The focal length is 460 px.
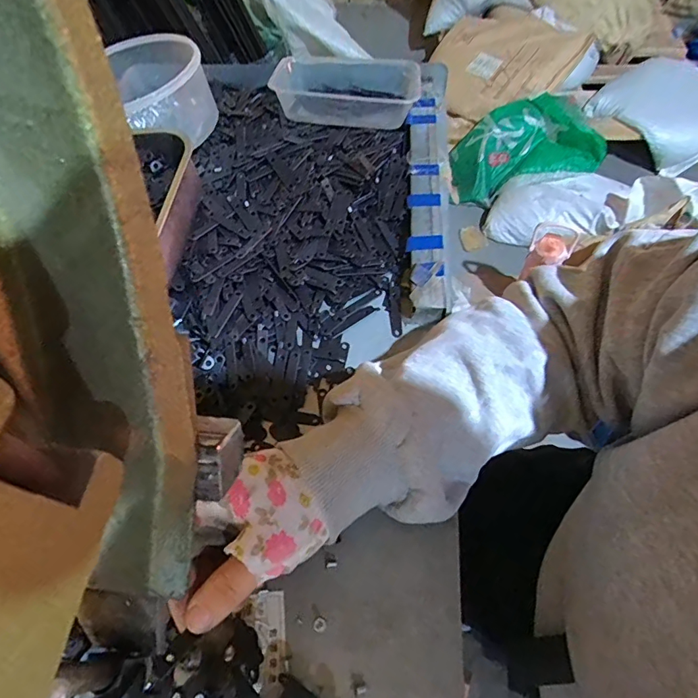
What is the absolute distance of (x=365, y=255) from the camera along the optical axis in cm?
43.5

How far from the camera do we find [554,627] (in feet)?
1.21

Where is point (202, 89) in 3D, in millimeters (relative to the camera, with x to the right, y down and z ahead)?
(-161, -285, 506)

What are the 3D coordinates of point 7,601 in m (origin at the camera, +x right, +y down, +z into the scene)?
(-0.057, 0.042, 0.077)

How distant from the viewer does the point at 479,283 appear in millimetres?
1437

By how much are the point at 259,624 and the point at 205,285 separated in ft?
0.86

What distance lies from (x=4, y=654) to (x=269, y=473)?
0.17 meters

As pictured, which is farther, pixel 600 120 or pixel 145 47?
pixel 600 120

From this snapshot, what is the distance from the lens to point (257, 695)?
274 mm

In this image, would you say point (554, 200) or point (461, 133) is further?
point (461, 133)

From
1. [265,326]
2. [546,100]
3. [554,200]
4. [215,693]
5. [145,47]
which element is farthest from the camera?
[546,100]

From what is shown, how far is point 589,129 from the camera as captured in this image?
163.0cm

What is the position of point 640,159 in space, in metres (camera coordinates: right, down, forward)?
(1.053, -0.684, 1.663)

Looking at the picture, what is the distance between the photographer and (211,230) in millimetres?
437

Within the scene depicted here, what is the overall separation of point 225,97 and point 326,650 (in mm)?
564

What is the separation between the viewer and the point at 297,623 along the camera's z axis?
291mm

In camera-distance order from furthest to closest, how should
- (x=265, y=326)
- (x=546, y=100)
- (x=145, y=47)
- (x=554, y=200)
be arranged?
(x=546, y=100) → (x=554, y=200) → (x=145, y=47) → (x=265, y=326)

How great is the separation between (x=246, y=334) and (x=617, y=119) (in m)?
1.81

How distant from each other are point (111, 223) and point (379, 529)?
27.1 centimetres

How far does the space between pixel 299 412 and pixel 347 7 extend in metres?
2.73

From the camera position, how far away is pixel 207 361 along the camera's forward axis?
37.4 centimetres

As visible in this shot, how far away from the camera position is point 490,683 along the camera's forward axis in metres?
0.50

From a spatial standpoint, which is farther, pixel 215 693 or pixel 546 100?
pixel 546 100
